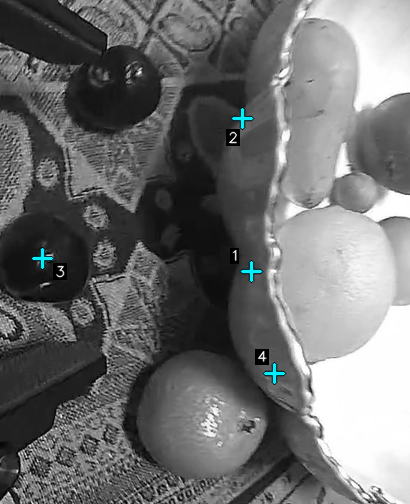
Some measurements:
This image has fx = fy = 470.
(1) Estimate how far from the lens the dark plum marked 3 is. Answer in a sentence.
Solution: The distance from the camera to the dark plum marked 3 comes out to 5 inches.
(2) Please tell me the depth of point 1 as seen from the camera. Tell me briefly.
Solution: The camera is separated from point 1 by 5 inches.
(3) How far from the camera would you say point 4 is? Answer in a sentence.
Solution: From where the picture was taken, point 4 is about 5 inches away.
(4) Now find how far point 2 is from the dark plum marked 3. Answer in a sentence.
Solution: A string stretched from the dark plum marked 3 to point 2 would measure 3 inches.
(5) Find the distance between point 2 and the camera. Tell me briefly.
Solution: The camera is separated from point 2 by 6 inches.
